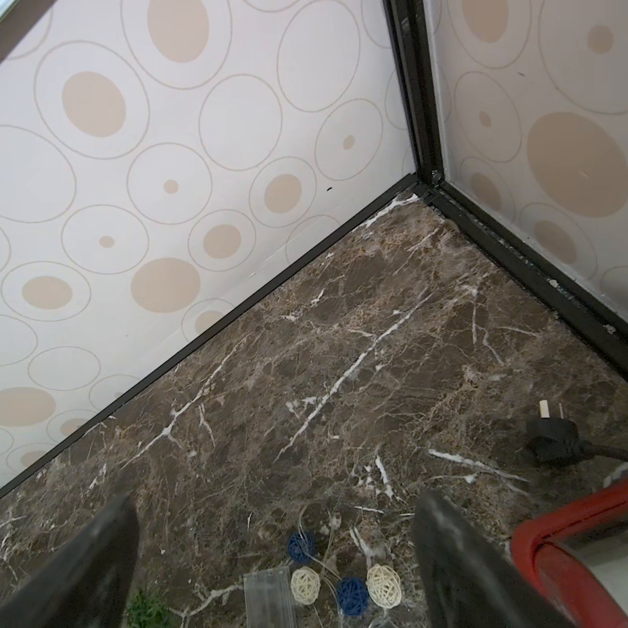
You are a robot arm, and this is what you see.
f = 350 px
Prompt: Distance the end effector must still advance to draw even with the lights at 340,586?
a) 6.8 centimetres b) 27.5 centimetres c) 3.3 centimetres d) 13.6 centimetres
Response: d

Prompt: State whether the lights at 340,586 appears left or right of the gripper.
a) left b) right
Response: b

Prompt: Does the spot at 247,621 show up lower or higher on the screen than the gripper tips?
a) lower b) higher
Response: a

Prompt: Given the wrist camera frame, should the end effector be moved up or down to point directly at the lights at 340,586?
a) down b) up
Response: a

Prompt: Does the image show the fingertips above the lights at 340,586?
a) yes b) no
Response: a

